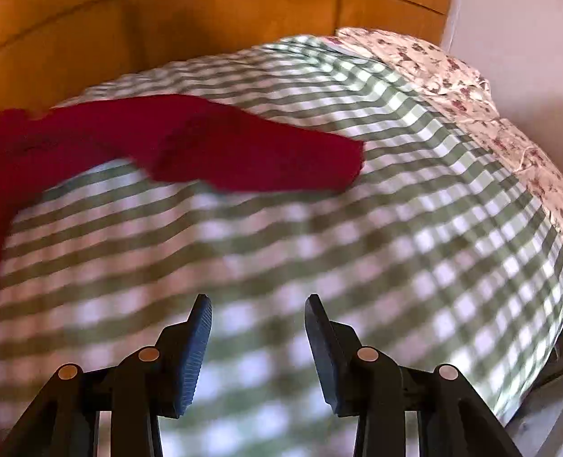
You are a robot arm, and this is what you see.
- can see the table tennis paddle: N
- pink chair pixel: no pink chair visible
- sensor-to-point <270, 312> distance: 17.3 centimetres
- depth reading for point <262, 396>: 13.9 centimetres
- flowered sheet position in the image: <485, 104>
